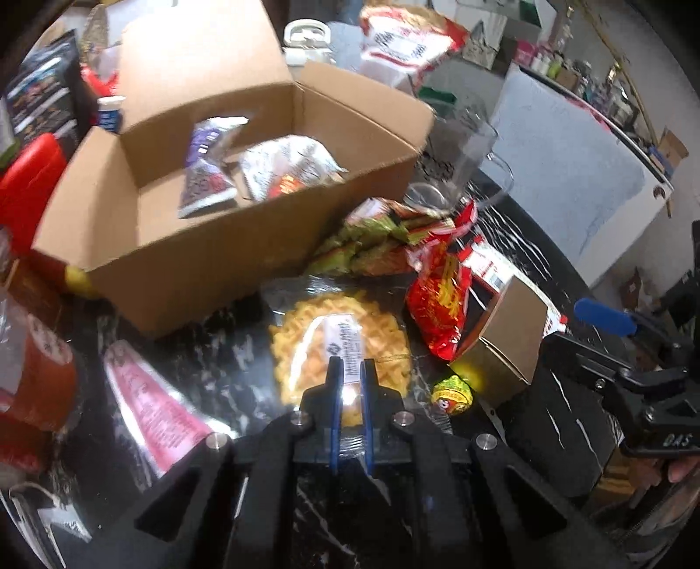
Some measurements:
In the comparison between the purple packet at (x=205, y=174) and the open cardboard box at (x=210, y=258), the closer to the camera is the open cardboard box.
In the comparison between the small foil candy at (x=450, y=389) and the white packet at (x=288, y=166), the closer to the camera is the small foil candy.
In the comparison between the pink packet at (x=153, y=402) and the point at (x=134, y=166), the closer to the camera is the pink packet at (x=153, y=402).
In the comparison between the black marble table at (x=218, y=350) and the point at (x=548, y=282), the closer to the camera is the black marble table at (x=218, y=350).
In the comparison between the point at (x=469, y=456) and the point at (x=378, y=486), the closer to the camera is the point at (x=469, y=456).
